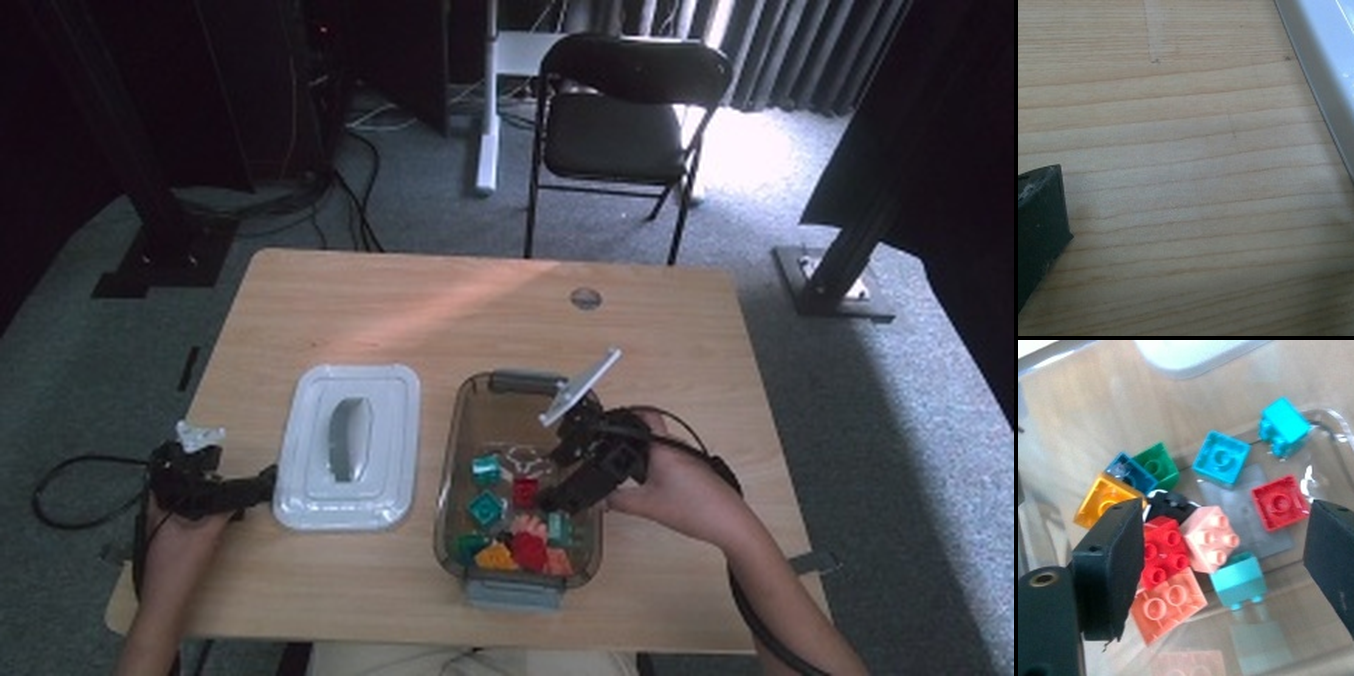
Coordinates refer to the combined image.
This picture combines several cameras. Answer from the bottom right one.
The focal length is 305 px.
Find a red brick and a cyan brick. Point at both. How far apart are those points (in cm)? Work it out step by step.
Red brick: pixel (1278, 502), depth ~ 21.4 cm
Cyan brick: pixel (1221, 459), depth ~ 22.8 cm
Offset across the image ~ 5.1 cm
Depth offset = 22.8 - 21.4 = 1.4 cm
Straight-line distance = sqrt(offset across the image**2 + depth offset**2) = sqrt(5.1**2 + 1.4**2) = 5.3 cm
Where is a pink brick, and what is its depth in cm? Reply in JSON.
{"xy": [1210, 537], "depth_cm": 19.0}
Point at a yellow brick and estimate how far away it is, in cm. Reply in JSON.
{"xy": [1101, 500], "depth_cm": 18.1}
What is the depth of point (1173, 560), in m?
0.179
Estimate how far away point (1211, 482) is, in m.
0.244
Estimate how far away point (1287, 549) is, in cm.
22.8
